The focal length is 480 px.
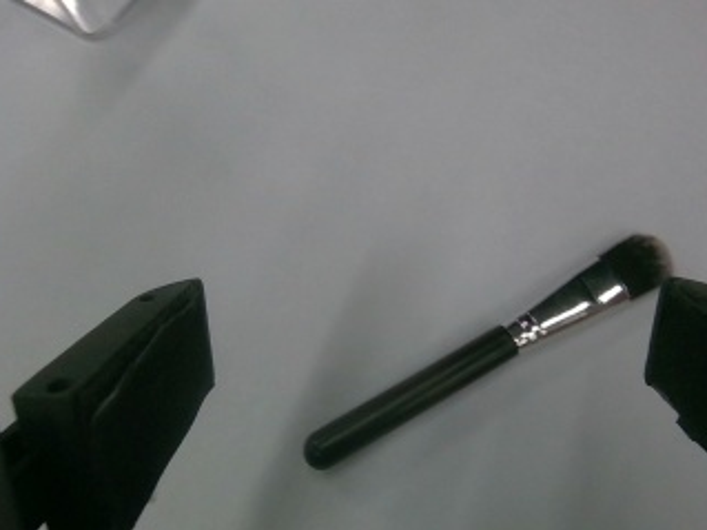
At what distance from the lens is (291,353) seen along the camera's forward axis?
0.165m

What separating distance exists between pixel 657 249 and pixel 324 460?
13.7 cm

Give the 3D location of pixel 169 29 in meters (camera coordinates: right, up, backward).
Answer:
(-0.077, 0.099, -0.206)

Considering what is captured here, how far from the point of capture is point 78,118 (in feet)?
0.637

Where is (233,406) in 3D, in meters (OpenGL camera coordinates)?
(-0.039, -0.047, -0.161)

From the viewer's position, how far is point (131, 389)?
0.068m

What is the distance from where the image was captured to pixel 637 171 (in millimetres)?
184

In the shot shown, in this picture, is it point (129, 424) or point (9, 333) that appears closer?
point (129, 424)

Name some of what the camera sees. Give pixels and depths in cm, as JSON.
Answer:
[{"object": "thick makeup brush", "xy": [486, 355], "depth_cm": 15.4}]

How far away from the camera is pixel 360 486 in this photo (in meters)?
0.152

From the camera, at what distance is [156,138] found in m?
0.191

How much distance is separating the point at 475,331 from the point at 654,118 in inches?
4.70

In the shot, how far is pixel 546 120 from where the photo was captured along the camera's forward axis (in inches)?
7.52

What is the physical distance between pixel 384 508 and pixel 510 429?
1.90 inches

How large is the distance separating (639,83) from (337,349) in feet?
0.549

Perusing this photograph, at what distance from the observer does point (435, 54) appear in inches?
7.92

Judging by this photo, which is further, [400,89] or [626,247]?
[400,89]
